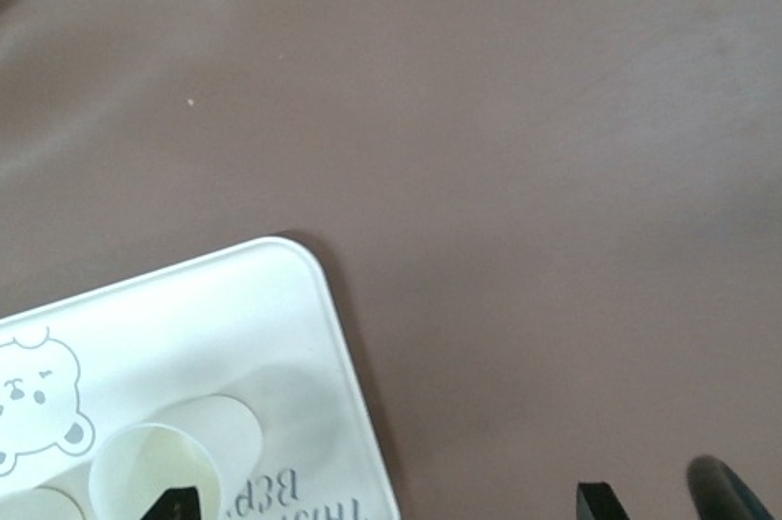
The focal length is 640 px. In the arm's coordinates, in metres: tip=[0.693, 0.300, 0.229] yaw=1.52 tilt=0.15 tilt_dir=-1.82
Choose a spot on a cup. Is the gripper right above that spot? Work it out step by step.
Cup: at (201, 441)
Spot straight below the gripper: (465, 328)
Error right in the image ≈ -0.134 m
Error up in the image ≈ -0.050 m
Image right, in the arm's axes = (cos(yaw), sin(yaw)) = (cos(1.52), sin(1.52)) = (0.051, 0.999)
Image up, in the arm's axes = (-sin(yaw), cos(yaw)) = (-0.999, 0.051)
Move = error right × image right + error up × image up = -0.134 × (0.051, 0.999) + (-0.050) × (-0.999, 0.051) = (0.043, -0.136) m
Target = tip + move = (0.693, 0.300) + (0.043, -0.136) = (0.736, 0.164) m
Distance to move = √(0.043² + (-0.136)²) = 0.143 m
Lined up (within 0.02 m)? 0.143 ≥ 0.02, so no
